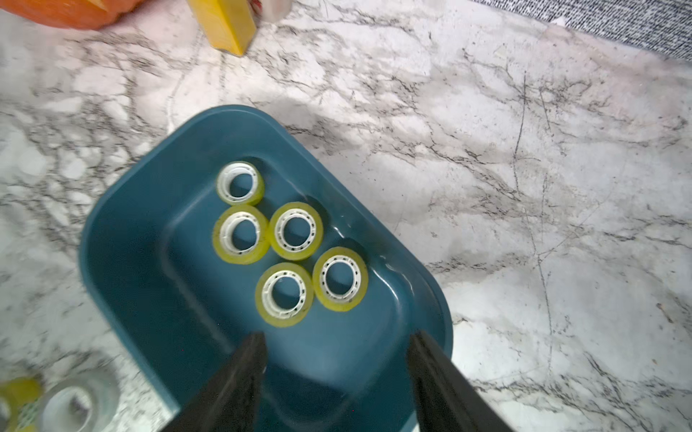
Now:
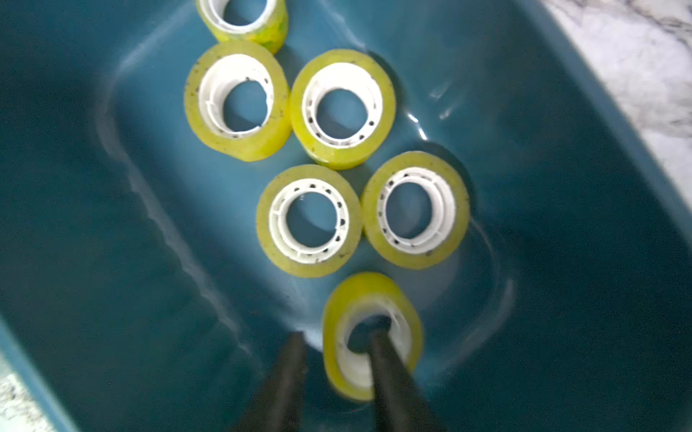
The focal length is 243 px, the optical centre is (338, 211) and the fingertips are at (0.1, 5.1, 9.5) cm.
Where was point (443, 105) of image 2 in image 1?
[347, 221]
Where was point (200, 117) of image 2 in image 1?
[220, 246]
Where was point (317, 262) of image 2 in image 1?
[291, 317]
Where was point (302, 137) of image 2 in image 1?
[276, 248]
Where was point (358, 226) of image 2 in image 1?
[311, 292]
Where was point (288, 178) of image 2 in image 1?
[271, 271]
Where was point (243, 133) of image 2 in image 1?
[244, 250]
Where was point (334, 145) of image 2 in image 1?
[294, 250]
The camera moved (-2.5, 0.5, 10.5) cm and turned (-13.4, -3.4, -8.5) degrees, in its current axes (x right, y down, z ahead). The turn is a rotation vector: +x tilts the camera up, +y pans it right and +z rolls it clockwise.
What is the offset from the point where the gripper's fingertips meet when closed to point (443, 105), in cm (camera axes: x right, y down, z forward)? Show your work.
Match in image 1: (347, 221)
Lens distortion: small
Without the rotation = (347, 221) rotated by (13.4, 3.4, 8.5) degrees = (364, 166)
Parallax in x = 364 - 443 = -79 px
Pixels from centre = 364 - 338 = 26 px
Depth = (focal length · move right - pixels from centre · move ahead) / parallax = (243 · (-2.5) - 26 · 10.5) / (-79) = (-607.5 - 273) / (-79) = -880.5 / (-79) = 11.1 cm
Right of the camera ≈ 4.9 cm
Down from the camera ≈ -4.6 cm
Offset = (right, down, depth) - fingertips = (4.9, -4.6, 11.1) - (0.1, 5.1, 9.5) = (4.8, -9.7, 1.6) cm
Is that point where the fingertips would close? no
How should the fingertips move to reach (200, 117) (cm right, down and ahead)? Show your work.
Match in image 1: (220, 246)
Lens distortion: small, but non-square pixels can throw off triangulation
Estimated depth ≈ 11.0 cm
Right of the camera ≈ -6.2 cm
Down from the camera ≈ -4.0 cm
Offset = (right, down, depth) - fingertips = (-6.2, -4.0, 11.0) - (0.1, 5.1, 9.5) = (-6.3, -9.1, 1.5) cm
Is that point where the fingertips would close? no
